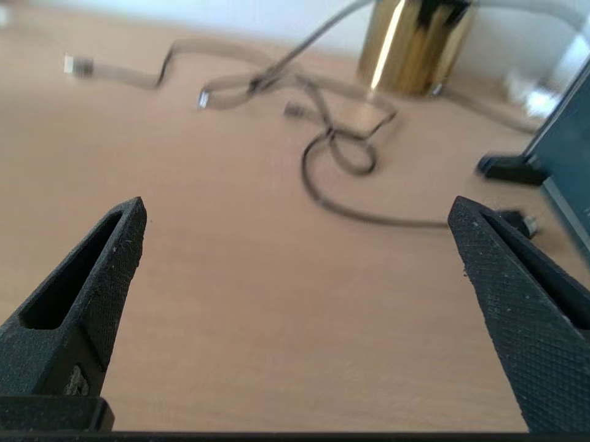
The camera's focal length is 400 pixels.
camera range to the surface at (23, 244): 9.9 inches
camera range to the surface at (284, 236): 11.9 inches
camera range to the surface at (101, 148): 13.3 inches
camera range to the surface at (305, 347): 9.3 inches
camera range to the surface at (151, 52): 19.3 inches
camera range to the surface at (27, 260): 9.6 inches
